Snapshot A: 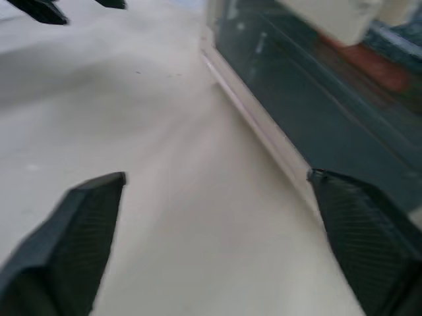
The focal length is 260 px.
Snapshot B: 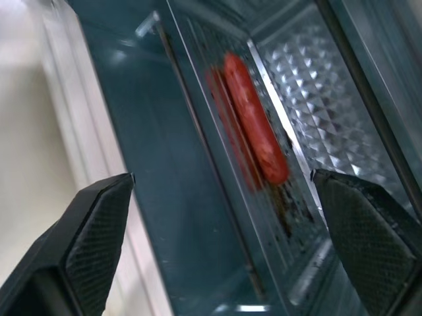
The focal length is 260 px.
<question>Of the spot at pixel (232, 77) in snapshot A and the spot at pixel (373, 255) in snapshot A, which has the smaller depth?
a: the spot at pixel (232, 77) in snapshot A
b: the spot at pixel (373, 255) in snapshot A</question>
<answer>b</answer>
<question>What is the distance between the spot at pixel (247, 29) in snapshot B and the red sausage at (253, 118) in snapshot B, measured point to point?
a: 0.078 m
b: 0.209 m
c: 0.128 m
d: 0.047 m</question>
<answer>b</answer>
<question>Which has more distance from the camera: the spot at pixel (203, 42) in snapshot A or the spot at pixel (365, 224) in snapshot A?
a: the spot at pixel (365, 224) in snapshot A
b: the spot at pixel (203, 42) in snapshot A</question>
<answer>b</answer>
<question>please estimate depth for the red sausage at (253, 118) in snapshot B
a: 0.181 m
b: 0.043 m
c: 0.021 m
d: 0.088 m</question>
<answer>a</answer>
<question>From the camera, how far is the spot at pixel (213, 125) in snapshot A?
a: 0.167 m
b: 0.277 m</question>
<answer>b</answer>
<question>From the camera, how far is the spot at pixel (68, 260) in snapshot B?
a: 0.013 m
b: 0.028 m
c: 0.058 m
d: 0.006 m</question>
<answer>c</answer>
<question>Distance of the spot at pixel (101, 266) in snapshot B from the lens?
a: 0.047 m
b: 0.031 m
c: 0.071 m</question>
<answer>c</answer>
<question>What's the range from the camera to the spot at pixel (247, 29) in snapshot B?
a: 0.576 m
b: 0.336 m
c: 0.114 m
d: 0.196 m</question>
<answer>b</answer>
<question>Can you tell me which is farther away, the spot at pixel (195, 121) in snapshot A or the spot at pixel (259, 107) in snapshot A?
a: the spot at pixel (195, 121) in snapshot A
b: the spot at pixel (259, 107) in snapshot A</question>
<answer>a</answer>
